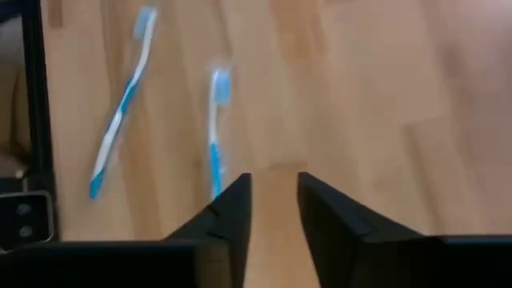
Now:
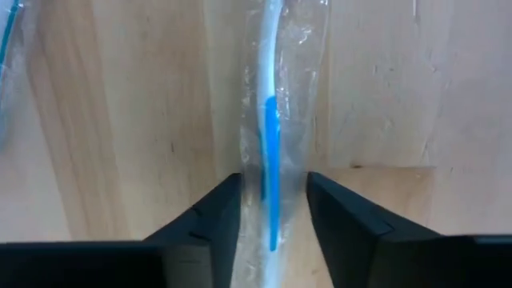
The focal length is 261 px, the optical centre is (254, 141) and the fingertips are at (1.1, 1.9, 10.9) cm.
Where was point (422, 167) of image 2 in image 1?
[301, 161]
